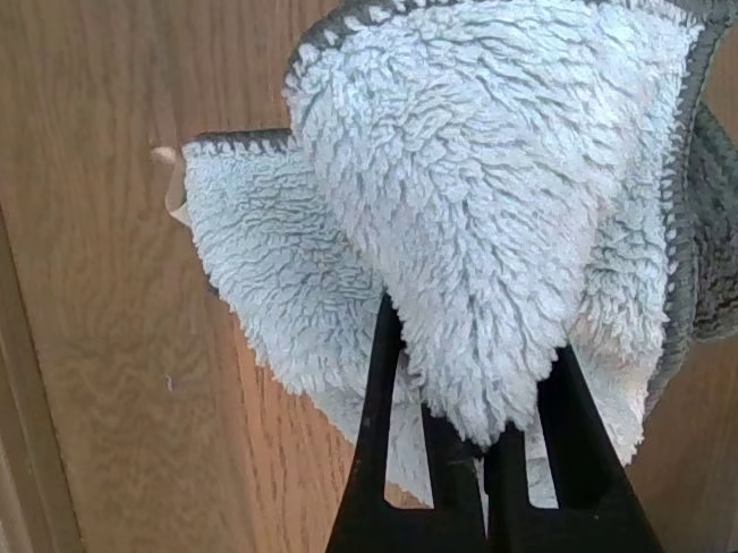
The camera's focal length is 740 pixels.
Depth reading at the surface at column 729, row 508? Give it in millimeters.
535

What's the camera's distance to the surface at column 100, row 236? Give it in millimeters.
487

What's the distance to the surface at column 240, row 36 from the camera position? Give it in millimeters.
432

